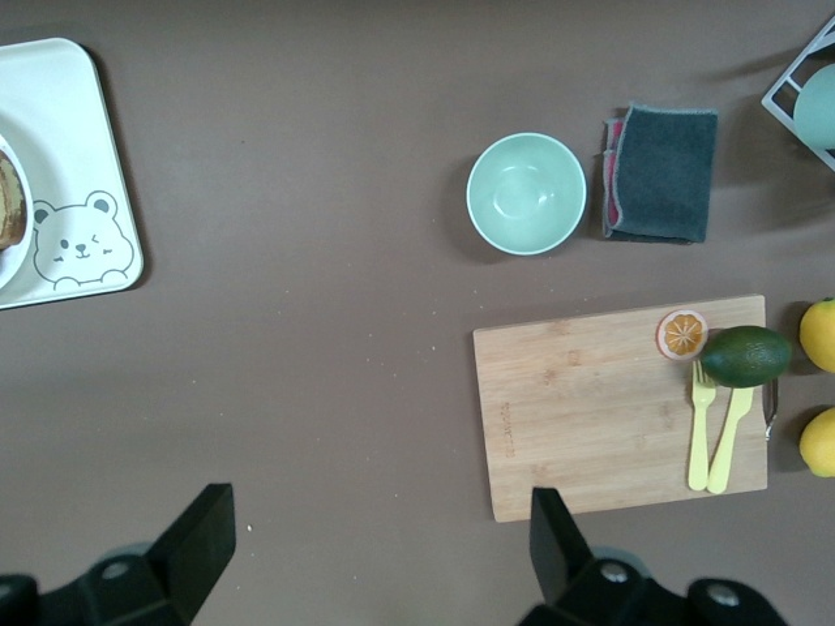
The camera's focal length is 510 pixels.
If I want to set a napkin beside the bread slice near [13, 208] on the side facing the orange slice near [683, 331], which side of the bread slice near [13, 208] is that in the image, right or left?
right

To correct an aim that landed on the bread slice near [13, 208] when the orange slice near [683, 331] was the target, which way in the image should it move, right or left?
right

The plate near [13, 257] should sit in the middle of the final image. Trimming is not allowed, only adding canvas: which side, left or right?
left

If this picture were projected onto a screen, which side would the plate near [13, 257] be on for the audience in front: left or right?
left

